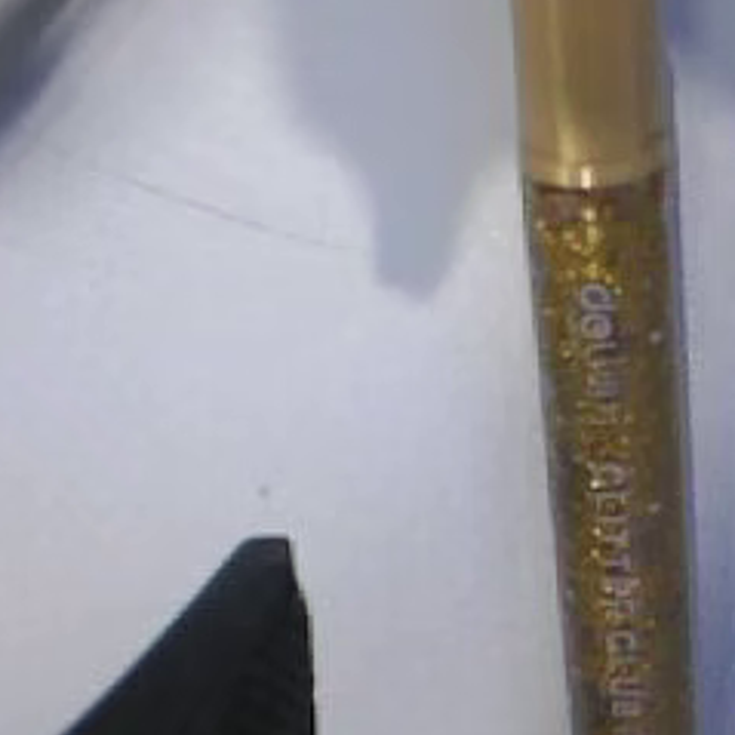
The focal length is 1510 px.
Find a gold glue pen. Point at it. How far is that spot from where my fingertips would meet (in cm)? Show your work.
Where the fingertips would meet: pixel (522, 578), depth: about 12.1 cm
Gold glue pen: pixel (595, 413), depth: about 14.7 cm
Forward = object depth - fingertip depth = 14.7 - 12.1 = 2.6 cm
Right of the fingertips: about 0.7 cm
Down from the fingertips: about -1.1 cm
Straight-line distance = sqrt(forward^2 + right^2 + down^2) = sqrt(2.6^2 + 0.7^2 + (-1.1)^2) = 2.9 cm
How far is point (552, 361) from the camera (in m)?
0.15
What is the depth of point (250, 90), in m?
0.15
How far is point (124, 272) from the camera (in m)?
0.16
